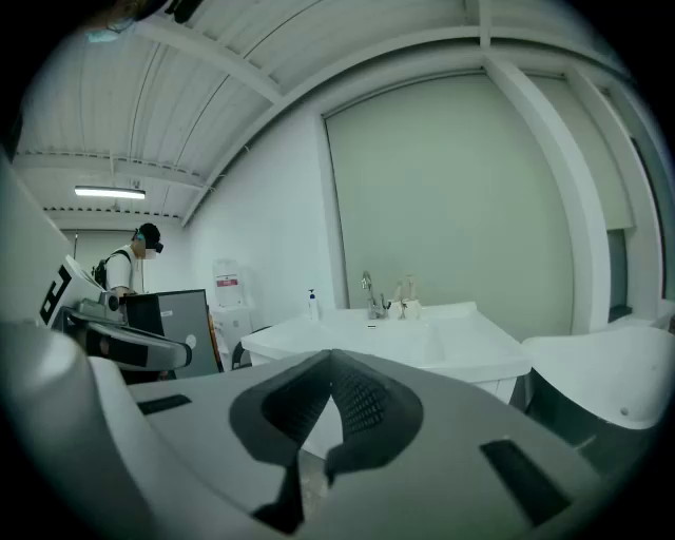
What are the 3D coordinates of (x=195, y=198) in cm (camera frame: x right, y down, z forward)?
(-239.1, -125.4, 203.9)

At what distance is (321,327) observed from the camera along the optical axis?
0.863 metres

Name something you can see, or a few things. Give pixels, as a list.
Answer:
- person [132, 265]

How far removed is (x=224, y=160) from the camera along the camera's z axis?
1.520 meters

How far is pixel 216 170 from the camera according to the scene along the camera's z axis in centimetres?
162.7

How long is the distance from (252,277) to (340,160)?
1278 millimetres

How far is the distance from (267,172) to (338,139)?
0.707 m

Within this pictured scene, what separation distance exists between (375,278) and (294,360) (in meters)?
0.948

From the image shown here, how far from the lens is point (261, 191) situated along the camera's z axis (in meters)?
1.324

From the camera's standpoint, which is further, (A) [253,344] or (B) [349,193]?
(B) [349,193]

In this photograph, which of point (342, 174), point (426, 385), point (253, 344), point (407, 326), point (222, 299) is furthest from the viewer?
point (222, 299)

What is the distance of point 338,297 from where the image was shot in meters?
1.016

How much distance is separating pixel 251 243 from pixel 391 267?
125.7cm

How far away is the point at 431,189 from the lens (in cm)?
81.7

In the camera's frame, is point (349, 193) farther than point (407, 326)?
Yes

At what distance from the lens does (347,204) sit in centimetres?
108.7

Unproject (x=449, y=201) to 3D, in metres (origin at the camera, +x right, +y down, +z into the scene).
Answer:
(0.665, -0.413, 0.772)

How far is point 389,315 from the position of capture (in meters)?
0.748
